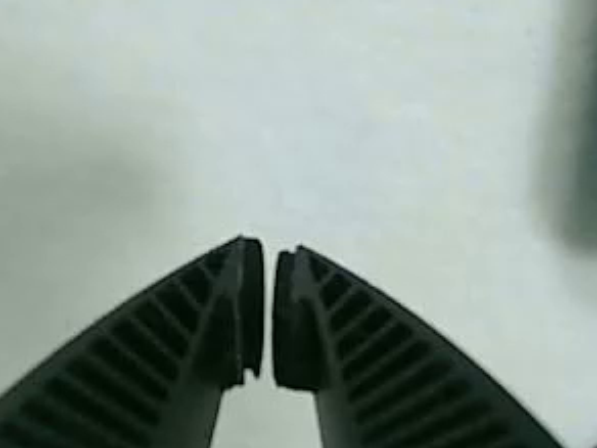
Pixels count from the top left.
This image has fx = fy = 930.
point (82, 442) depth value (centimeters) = 9.2
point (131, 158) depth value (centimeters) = 15.3
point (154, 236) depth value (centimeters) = 16.0
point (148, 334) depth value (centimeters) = 10.8
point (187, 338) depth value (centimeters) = 10.8
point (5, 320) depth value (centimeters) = 16.1
